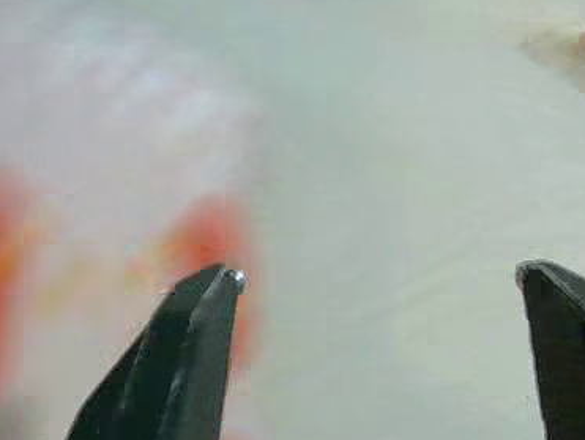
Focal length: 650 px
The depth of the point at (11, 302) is 193 millimeters.
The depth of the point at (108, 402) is 77 millimeters.
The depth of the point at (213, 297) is 94 millimeters.
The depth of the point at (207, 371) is 89 millimeters.
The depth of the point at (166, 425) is 74 millimeters.
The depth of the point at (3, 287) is 196 millimeters.
